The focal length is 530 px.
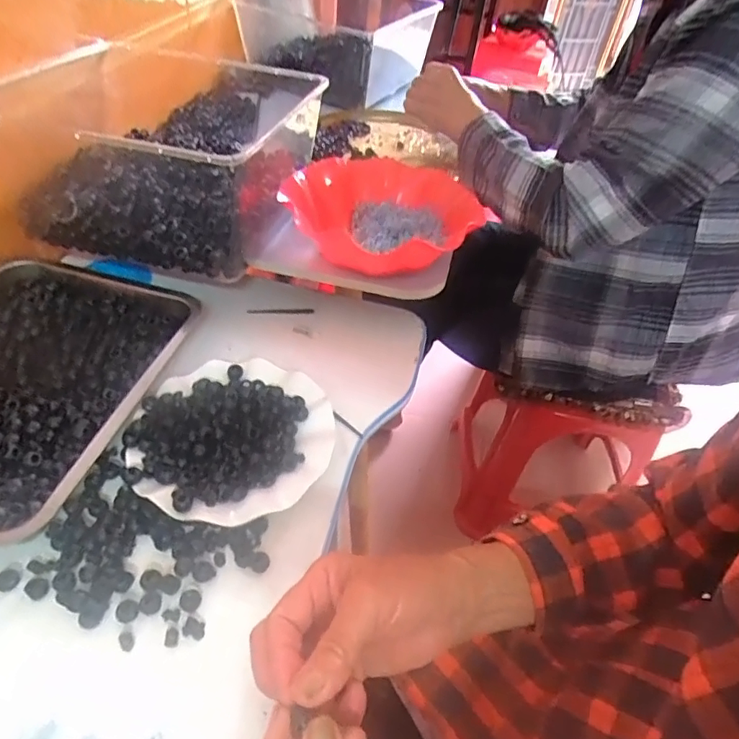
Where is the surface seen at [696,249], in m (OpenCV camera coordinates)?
(0.408, -0.149, 0.658)

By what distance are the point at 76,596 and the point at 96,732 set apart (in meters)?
0.094

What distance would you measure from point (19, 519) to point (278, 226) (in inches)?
15.18

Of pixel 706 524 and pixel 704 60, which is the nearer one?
pixel 706 524

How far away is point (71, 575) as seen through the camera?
0.406 meters

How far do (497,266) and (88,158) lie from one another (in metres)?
0.598

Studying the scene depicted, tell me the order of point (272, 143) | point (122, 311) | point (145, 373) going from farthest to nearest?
point (272, 143) > point (122, 311) > point (145, 373)

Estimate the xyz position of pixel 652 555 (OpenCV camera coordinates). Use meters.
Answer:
(0.201, 0.132, 0.375)

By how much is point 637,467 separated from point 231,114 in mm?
956

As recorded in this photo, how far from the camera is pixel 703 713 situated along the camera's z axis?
10.00 inches

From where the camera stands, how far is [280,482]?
47.5cm

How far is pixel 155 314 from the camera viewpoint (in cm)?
58.9

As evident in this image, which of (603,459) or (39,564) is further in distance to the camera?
(603,459)

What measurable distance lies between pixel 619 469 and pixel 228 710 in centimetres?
121.3

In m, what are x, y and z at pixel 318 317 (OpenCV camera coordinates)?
(-0.062, -0.063, 0.641)

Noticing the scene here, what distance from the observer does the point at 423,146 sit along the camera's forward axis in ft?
3.000

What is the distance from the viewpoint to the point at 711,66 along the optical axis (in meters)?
0.517

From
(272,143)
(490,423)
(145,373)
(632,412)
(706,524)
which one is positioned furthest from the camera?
(490,423)

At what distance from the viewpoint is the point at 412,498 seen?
122.9 cm

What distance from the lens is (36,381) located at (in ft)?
1.702

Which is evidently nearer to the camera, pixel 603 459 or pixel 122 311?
pixel 122 311

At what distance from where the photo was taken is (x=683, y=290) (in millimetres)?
687

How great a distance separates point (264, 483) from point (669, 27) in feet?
2.081
